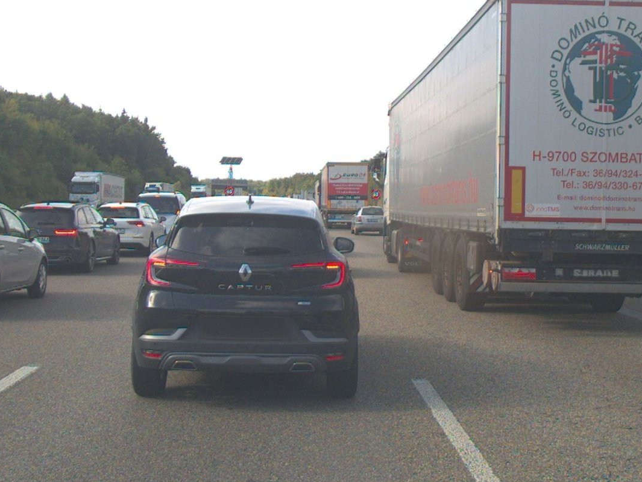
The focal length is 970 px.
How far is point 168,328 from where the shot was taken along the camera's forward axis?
7247 millimetres

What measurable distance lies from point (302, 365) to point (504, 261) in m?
5.88

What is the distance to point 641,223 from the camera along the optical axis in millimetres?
11334

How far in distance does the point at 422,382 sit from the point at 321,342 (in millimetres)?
1700

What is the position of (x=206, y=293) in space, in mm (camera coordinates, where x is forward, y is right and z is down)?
(7130, -835, 363)

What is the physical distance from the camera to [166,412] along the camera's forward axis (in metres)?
7.14

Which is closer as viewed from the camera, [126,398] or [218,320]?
[218,320]

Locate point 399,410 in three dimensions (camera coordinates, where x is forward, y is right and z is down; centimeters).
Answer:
(735, 59, 121)

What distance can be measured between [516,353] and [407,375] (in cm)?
193

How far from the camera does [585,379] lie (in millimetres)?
8887

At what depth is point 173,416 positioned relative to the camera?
7080mm

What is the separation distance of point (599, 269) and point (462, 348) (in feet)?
7.39

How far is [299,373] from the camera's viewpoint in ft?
23.5

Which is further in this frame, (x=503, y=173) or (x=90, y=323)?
(x=90, y=323)

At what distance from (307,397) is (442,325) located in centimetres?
548

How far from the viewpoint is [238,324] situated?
7.18 m

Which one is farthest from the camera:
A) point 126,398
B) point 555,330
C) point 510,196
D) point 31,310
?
point 31,310

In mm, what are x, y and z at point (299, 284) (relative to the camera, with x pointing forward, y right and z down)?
(7173, -158, 305)

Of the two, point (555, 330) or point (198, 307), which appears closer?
point (198, 307)

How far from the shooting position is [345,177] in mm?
59801

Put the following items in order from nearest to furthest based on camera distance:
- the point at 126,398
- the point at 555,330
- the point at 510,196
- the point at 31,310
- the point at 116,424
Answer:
the point at 116,424 → the point at 126,398 → the point at 510,196 → the point at 555,330 → the point at 31,310

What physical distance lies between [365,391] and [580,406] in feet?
5.54

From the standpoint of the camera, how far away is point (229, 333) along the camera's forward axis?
710 cm
